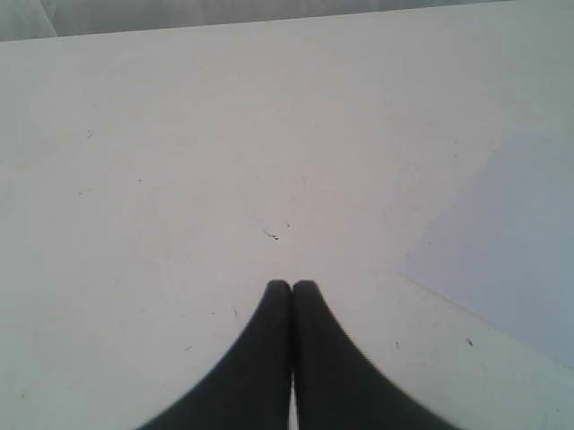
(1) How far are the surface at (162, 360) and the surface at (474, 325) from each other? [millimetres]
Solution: 185 millimetres
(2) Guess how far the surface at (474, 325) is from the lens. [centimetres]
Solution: 26.0 centimetres
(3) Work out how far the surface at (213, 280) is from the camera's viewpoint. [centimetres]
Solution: 30.7 centimetres
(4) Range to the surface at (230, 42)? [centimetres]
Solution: 62.8 centimetres
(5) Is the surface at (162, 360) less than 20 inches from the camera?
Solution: Yes
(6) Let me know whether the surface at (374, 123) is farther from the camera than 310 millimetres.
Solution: Yes
